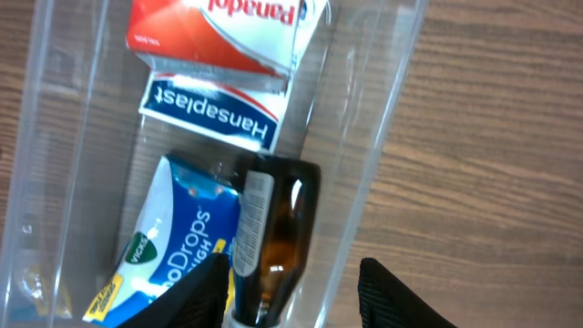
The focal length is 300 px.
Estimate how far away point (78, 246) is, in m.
0.21
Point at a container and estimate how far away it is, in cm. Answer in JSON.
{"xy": [92, 147], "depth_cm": 19.9}
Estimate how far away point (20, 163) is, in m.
0.19
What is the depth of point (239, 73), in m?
0.14
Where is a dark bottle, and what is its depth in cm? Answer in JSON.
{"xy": [282, 181], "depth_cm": 14.9}
